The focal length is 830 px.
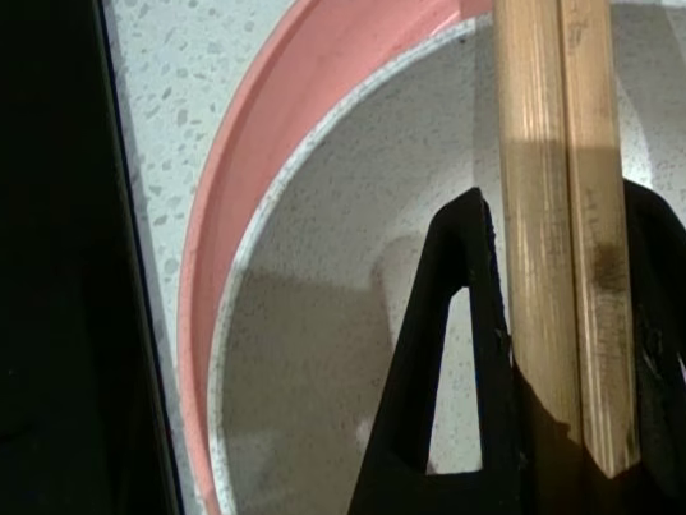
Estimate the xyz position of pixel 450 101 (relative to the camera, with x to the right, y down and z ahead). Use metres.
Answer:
(0.020, -0.029, 0.152)

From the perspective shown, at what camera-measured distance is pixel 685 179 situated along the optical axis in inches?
6.39

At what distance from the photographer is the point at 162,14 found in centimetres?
24.0

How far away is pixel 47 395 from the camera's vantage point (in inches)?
8.20

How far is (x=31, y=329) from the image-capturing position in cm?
21.6

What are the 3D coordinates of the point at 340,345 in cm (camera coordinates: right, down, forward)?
(0.0, 1.7, 16.2)

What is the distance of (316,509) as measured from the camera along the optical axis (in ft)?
0.473

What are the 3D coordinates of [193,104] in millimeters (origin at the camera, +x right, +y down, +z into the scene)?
(-38, -40, 228)

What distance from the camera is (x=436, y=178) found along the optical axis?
0.166 metres

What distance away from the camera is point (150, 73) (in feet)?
0.770

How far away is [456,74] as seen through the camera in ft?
0.484

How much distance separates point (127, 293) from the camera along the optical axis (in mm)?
211
